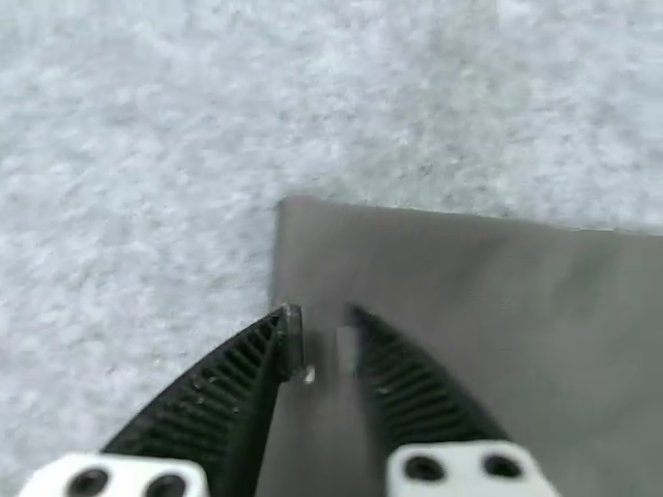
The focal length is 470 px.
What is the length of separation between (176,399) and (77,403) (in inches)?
2.60

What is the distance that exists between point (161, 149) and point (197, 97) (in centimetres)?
2.0

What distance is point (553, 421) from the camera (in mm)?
152

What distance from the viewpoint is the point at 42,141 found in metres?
0.139

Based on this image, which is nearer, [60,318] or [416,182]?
[60,318]

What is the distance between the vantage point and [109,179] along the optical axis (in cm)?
14.2

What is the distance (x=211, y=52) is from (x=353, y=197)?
0.065m

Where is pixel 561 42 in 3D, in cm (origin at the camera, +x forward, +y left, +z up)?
(17.8, -9.1, 7.5)

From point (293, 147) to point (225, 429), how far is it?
0.095m

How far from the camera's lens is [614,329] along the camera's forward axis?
159 mm

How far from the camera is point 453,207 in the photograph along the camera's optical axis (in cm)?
16.5

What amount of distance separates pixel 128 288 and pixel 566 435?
145 mm

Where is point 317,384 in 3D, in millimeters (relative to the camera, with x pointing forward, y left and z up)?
(147, 1, -44)

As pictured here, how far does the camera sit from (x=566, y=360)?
15.7 cm

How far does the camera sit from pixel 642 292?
16.1 centimetres

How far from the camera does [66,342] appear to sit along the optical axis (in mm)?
138

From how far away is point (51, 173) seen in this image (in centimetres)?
13.9

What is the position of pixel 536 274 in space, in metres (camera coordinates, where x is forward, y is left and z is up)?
(0.161, -0.073, -0.011)

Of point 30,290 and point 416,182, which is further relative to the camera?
point 416,182

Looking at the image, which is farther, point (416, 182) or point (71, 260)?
point (416, 182)

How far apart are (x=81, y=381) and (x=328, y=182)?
0.096 m
